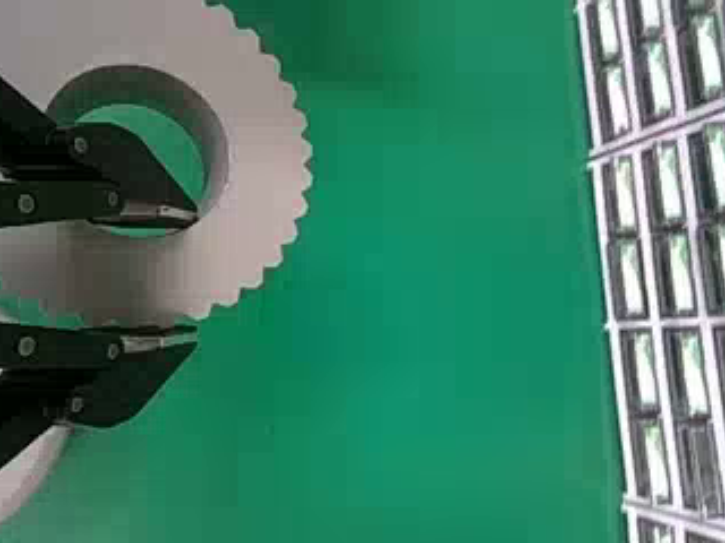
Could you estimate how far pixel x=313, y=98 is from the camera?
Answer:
34.7cm
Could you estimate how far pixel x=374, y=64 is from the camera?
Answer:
37.5cm
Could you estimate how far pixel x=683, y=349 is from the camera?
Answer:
39.4cm
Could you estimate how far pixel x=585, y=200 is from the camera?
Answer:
47.3cm
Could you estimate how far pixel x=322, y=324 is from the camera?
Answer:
32.7cm
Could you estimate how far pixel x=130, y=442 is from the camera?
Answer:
26.6cm
